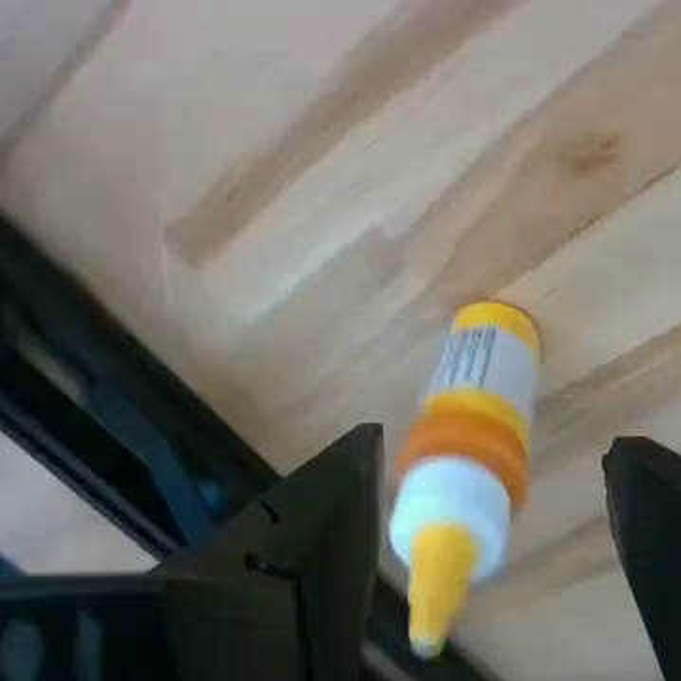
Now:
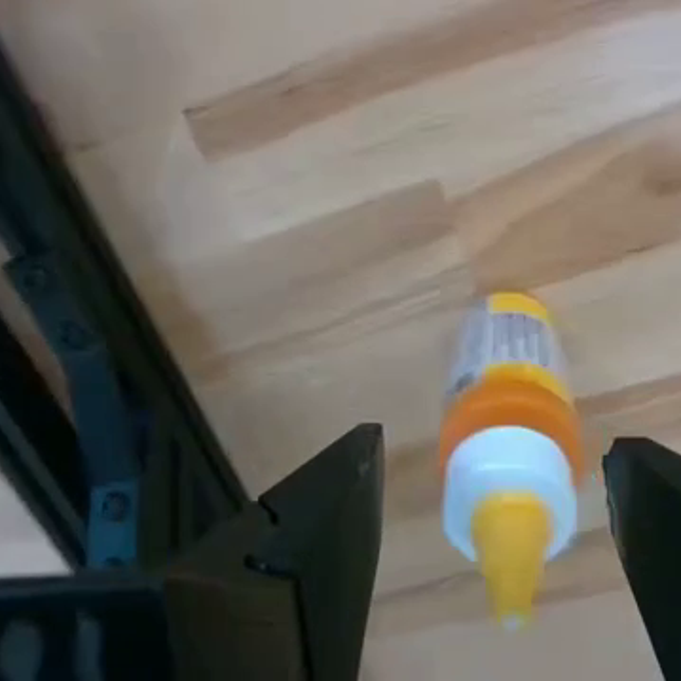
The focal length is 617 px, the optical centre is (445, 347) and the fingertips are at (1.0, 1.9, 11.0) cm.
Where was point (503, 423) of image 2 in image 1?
[438, 457]
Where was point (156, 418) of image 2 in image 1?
[226, 485]
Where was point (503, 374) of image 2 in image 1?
[440, 406]
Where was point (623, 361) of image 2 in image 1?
[606, 334]
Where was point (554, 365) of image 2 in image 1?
[506, 373]
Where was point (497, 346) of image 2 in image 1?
[445, 372]
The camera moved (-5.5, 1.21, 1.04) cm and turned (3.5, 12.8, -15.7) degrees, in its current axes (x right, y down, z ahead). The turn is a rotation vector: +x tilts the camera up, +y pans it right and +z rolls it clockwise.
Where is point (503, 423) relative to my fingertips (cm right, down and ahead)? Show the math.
In image 1: (438, 457)
Lens distortion: small
Corrected for the turn = (438, 457) rotated by (-3.5, -12.8, 15.7) degrees = (261, 475)
Disparity in x = 261 - 503 = -242 px
Pixels from centre = 261 - 445 = -184 px
Depth = (focal length × move right - pixels from centre × move ahead) / disparity = (617 × (-5.5) - (-184) × 1.04) / (-242) = (-3393.5 - (-191.36)) / (-242) = -3202.14 / (-242) = 13.2 cm
Right of the camera = (x - centre x) × depth / focal length = (503 - 445) × 13.2 / 617 = 1.2 cm
Down from the camera = (y - centre y) × depth / focal length = (423 - 347) × 13.2 / 617 = 1.6 cm
From the fingertips = (right, down, depth) - fingertips = (1.2, 1.6, 13.2) - (1.0, 1.9, 11.0) = (0.2, -0.3, 2.2) cm
Would closing now pinch that exact spot? no
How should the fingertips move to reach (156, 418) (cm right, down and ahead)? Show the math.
In image 1: (226, 485)
Lens distortion: small
Corrected for the turn = (226, 485) rotated by (-3.5, -12.8, 15.7) degrees = (11, 450)
Disparity in x = 11 - 156 = -145 px
Pixels from centre = 11 - 445 = -434 px
Depth = (focal length × move right - pixels from centre × move ahead) / disparity = (617 × (-5.5) - (-434) × 1.04) / (-145) = (-3393.5 - (-451.36)) / (-145) = -2942.14 / (-145) = 20.3 cm
Right of the camera = (x - centre x) × depth / focal length = (156 - 445) × 20.3 / 617 = -9.5 cm
Down from the camera = (y - centre y) × depth / focal length = (418 - 347) × 20.3 / 617 = 2.3 cm
From the fingertips = (right, down, depth) - fingertips = (-9.5, 2.3, 20.3) - (1.0, 1.9, 11.0) = (-10.5, 0.4, 9.3) cm
Would closing now pinch that exact spot? no
